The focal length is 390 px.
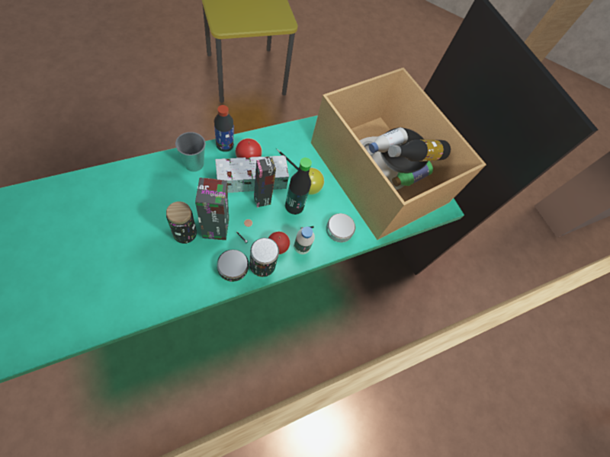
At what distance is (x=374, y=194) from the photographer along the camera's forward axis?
109.8 cm

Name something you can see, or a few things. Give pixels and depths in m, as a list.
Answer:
- can (263, 257): 0.993 m
- bottle (422, 150): 1.072 m
- box (264, 181): 1.054 m

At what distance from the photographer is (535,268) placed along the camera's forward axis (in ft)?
6.93

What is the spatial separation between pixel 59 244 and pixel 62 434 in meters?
0.90

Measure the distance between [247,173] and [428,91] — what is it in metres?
0.82

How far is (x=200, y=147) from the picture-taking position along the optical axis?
1176 millimetres

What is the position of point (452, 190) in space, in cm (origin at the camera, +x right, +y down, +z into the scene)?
(43.3, -11.3, 114.7)

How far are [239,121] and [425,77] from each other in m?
1.32

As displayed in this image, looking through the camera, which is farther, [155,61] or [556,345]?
[155,61]

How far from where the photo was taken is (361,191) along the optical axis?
1.15m

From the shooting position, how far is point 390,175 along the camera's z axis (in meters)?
1.29

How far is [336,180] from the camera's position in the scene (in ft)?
4.13

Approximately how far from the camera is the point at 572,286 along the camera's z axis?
59.3 cm

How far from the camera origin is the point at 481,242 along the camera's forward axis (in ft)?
6.99

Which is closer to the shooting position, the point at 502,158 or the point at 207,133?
the point at 502,158

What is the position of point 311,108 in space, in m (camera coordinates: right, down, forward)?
(0.039, -0.728, 2.367)

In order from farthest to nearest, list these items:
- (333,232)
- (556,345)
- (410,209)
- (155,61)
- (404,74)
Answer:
(155,61), (556,345), (404,74), (333,232), (410,209)

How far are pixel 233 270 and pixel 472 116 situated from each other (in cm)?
95.5
